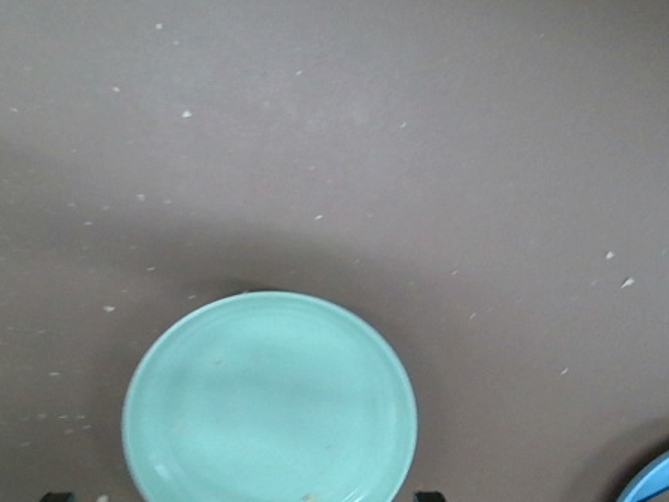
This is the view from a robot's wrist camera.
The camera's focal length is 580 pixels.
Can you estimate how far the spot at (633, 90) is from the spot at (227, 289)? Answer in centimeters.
about 30.3 centimeters
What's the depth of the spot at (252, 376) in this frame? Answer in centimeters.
about 40.3 centimeters
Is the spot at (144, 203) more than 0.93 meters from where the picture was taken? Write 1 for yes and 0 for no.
0
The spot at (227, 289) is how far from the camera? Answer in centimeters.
about 39.7 centimeters
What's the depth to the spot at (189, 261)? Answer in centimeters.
about 39.2 centimeters
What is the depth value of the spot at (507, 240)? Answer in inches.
about 16.3 inches
